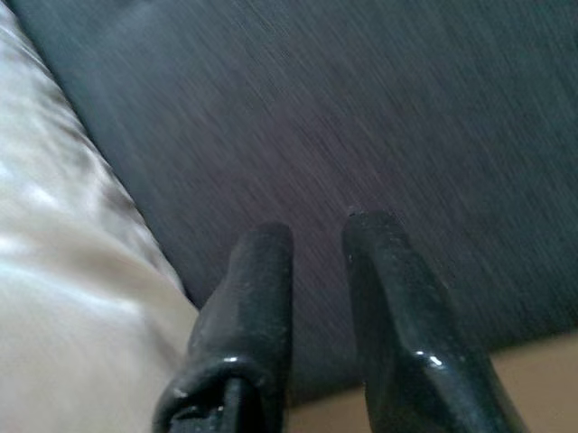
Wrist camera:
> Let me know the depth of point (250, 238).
About 8.2 centimeters from the camera.
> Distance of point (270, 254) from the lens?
7.3 centimeters from the camera.
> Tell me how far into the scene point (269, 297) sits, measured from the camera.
That's 6.2 centimeters.
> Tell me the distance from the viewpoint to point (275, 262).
The camera is 7.1 centimeters from point (275, 262).
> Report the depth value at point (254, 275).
Its depth is about 6.6 centimeters.
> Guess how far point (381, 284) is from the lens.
Estimated at 6.5 centimeters.
